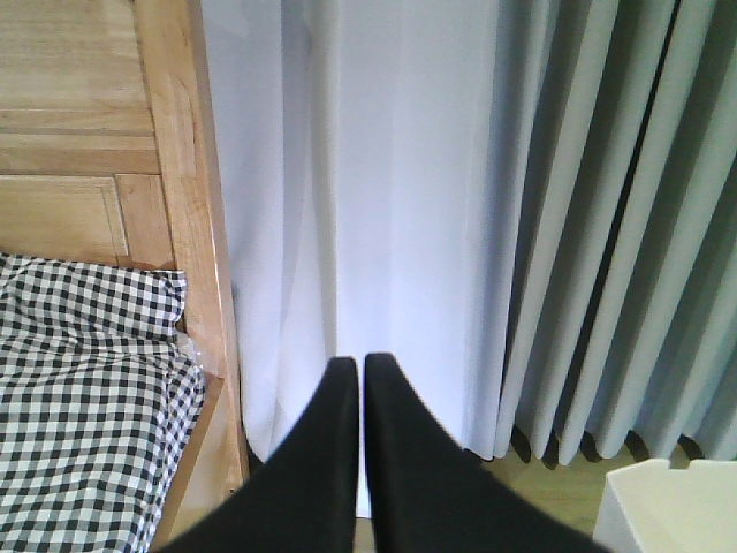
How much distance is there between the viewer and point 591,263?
102.5cm

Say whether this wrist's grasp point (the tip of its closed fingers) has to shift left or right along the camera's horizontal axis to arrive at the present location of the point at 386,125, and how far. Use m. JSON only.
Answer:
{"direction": "right", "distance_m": 0.044}

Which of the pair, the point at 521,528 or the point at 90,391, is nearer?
the point at 521,528

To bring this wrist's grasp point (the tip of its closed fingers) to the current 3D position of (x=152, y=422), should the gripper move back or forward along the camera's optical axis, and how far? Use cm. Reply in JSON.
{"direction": "forward", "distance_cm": 54.0}

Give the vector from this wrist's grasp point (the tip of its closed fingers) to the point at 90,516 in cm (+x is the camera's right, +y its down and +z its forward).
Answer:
(-26.0, 22.8, 44.2)

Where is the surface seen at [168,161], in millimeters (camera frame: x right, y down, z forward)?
(-246, -119, 751)

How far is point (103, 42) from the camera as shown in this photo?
0.689 meters

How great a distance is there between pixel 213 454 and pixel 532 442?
0.731 meters

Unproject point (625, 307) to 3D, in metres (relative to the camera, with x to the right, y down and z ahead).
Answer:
(0.527, 0.107, 1.127)

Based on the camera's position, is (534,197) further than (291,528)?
Yes

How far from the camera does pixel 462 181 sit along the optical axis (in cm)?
86.0

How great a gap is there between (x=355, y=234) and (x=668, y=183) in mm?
575

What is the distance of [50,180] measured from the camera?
2.545 feet

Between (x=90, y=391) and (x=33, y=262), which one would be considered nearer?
(x=90, y=391)

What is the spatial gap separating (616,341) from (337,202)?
27.18 inches

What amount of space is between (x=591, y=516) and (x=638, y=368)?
32.5cm

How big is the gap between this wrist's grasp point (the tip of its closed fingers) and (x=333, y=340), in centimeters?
80.9

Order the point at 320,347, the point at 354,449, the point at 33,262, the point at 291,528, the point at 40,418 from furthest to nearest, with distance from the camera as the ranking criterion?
1. the point at 320,347
2. the point at 33,262
3. the point at 40,418
4. the point at 354,449
5. the point at 291,528

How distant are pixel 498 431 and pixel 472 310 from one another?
1.360 feet

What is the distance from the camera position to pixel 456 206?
0.876 metres

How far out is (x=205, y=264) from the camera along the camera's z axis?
32.26 inches

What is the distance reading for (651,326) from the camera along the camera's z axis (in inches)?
43.24

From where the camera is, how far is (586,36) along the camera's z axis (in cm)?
84.2

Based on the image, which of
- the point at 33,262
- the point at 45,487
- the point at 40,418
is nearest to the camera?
the point at 45,487

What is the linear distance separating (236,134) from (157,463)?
476 millimetres

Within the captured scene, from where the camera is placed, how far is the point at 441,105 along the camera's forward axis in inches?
32.43

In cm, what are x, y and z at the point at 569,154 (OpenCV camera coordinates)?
(34.7, -15.9, 93.4)
